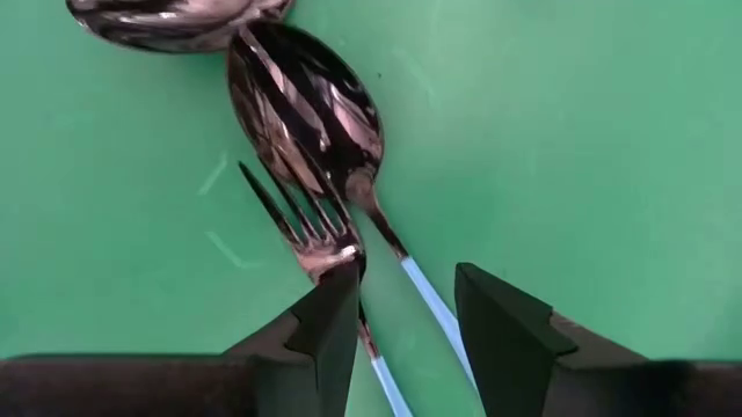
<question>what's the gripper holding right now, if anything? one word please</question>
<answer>nothing</answer>
<question>From the fingertips, how would one move along the gripper's axes to arrive at the fork at [304, 226]?</question>
<answer>3.6 centimeters to the left, 0.1 centimeters up and 3.2 centimeters forward</answer>
<question>What planar move lines the claw up with the spoon at [304, 110], no forward motion?</question>
<answer>3.3 centimeters to the left and 4.3 centimeters up</answer>
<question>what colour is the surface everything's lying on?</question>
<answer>green</answer>
<question>At what distance from the camera does the spoon at [304, 110] appear?</question>
<answer>Roughly 12.1 centimeters</answer>
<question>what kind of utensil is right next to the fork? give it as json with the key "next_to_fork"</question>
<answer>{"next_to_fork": "spoon"}</answer>
